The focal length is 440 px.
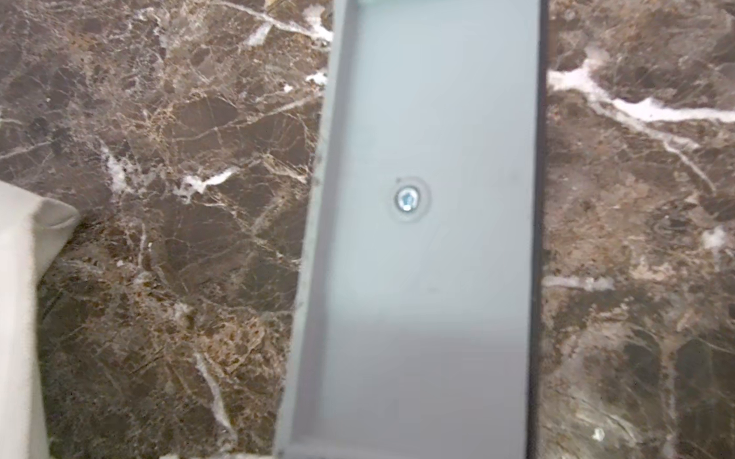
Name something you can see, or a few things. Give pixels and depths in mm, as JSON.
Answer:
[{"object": "flat grey rectangular alarm clock", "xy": [424, 227], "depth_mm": 77}]

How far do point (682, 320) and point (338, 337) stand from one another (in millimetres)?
140

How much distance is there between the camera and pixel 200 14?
0.25m

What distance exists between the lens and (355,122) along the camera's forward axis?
87 mm

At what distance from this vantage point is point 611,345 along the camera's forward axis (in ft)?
0.50

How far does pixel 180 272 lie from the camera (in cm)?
21.4

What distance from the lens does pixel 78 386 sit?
0.22m

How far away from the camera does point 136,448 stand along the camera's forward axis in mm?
200

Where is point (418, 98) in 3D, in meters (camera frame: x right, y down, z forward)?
(0.010, -0.023, 0.084)

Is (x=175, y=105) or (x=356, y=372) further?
(x=175, y=105)

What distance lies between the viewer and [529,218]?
0.237 feet

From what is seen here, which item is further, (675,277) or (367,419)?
(675,277)

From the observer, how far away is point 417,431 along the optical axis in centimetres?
7.0

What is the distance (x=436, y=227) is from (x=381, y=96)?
27mm

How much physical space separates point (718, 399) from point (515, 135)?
0.14 meters

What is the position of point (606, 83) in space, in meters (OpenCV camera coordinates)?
(0.102, -0.058, 0.175)

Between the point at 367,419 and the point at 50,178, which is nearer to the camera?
the point at 367,419

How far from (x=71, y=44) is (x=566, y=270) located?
278mm
